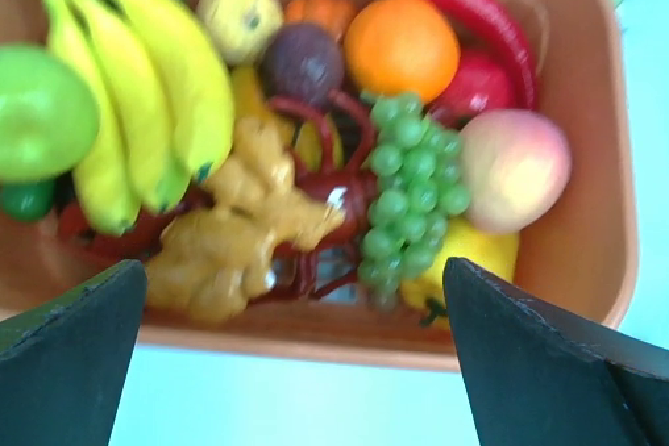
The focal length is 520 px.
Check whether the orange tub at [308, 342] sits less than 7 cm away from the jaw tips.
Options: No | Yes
No

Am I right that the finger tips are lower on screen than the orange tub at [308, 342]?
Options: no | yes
no

